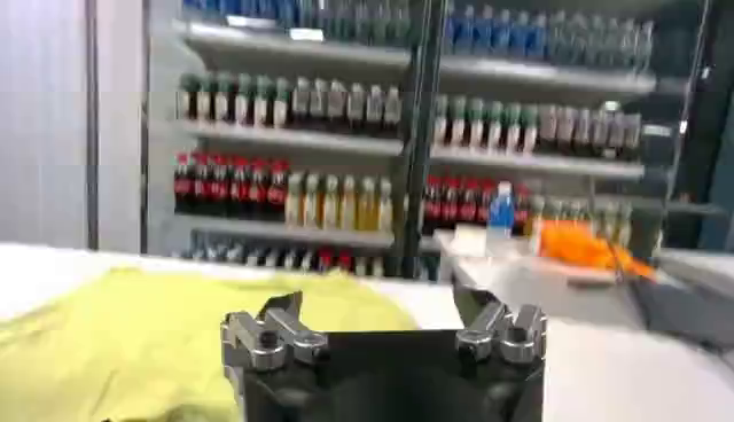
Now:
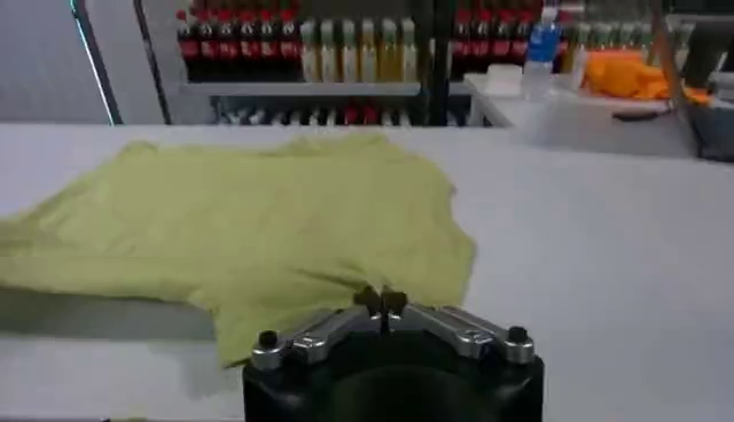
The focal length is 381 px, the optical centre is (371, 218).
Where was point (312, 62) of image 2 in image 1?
[295, 208]
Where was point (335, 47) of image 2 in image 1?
[318, 197]
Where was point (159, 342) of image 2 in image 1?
out of view
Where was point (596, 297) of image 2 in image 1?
out of view
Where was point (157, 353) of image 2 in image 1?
out of view
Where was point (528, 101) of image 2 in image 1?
[491, 259]
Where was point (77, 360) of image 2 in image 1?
out of view
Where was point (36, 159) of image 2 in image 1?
out of view
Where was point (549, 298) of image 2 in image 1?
out of view
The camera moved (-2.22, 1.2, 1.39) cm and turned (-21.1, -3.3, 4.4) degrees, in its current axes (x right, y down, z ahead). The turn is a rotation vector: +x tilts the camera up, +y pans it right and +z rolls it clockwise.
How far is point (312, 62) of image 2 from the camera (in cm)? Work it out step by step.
In image 1: (295, 208)
Lens distortion: small
Corrected for the turn = (295, 208) rotated by (21.1, 3.3, -4.4) degrees = (306, 66)
Shift in x = 306 - 312 = -6 px, too small to triangulate
Depth ≈ 136.5 cm
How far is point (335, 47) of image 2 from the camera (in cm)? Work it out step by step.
In image 1: (318, 197)
Lens distortion: small
Corrected for the turn = (318, 197) rotated by (21.1, 3.3, -4.4) degrees = (329, 51)
Shift in x = 329 - 335 = -6 px, too small to triangulate
Depth ≈ 135.2 cm
